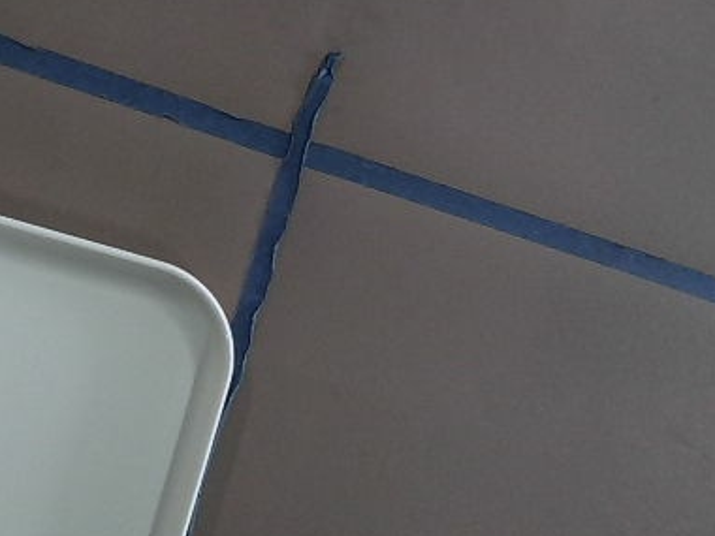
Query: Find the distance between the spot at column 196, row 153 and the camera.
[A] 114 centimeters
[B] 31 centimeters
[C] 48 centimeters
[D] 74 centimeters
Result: [B] 31 centimeters
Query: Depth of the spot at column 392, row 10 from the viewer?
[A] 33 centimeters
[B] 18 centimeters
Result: [A] 33 centimeters
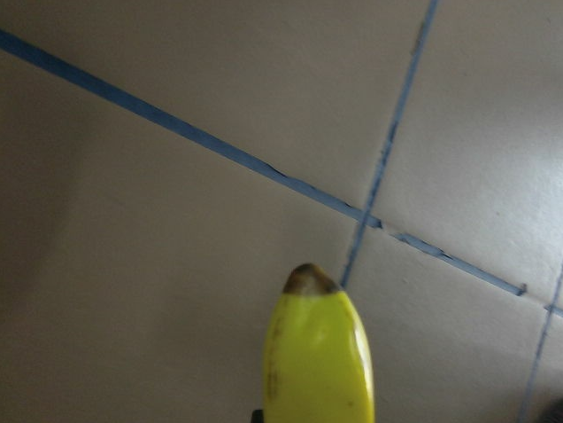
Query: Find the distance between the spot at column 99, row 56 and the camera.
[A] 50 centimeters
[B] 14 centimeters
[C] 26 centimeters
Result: [C] 26 centimeters
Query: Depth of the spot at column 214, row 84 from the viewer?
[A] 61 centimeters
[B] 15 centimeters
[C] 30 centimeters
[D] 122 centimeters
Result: [C] 30 centimeters
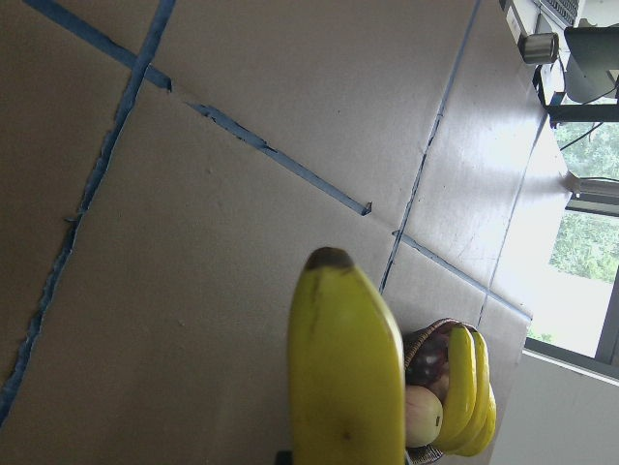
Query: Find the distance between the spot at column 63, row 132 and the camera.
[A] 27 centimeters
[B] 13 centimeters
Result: [A] 27 centimeters
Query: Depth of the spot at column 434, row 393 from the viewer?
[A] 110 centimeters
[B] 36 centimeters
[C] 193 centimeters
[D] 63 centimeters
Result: [D] 63 centimeters
